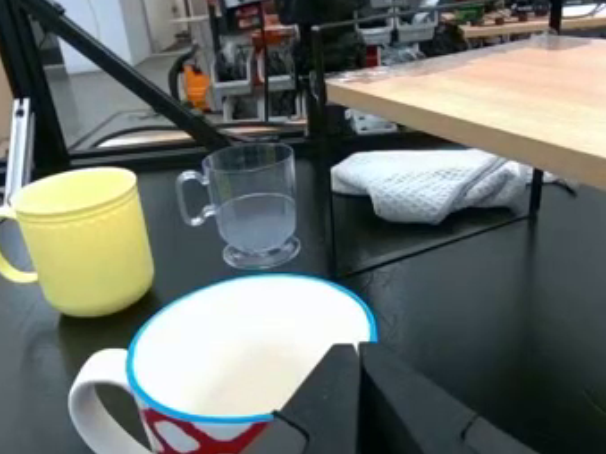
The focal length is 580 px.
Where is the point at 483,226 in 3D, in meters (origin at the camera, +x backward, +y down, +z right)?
(-0.507, 0.000, 0.157)

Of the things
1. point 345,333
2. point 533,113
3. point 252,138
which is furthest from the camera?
point 252,138

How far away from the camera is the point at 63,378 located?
0.36 meters

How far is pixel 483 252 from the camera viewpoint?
46.1cm

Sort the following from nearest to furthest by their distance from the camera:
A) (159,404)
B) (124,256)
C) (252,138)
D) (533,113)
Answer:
(159,404), (533,113), (124,256), (252,138)

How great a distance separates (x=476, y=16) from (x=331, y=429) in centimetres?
238.4

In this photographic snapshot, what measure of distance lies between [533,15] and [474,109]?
220.9 cm

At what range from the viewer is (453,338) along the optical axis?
36.0 centimetres

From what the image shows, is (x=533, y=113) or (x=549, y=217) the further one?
(x=549, y=217)

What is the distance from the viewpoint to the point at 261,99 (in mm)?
2274

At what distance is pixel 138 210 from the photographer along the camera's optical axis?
42.2cm

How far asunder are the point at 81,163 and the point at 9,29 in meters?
0.17

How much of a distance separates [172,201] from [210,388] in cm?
44.0

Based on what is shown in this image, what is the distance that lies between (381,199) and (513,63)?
173 mm

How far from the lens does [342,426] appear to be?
0.07 metres

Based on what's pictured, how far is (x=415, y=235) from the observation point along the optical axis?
0.50 m

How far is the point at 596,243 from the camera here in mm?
456

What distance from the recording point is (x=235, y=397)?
217 mm

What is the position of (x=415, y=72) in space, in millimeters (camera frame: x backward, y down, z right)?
(-369, -96, 70)

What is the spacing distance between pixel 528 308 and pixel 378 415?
13.09 inches

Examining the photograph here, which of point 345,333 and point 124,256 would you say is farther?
point 124,256

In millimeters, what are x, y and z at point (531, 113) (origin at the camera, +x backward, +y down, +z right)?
(-260, -50, 101)

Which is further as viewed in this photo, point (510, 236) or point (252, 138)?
point (252, 138)
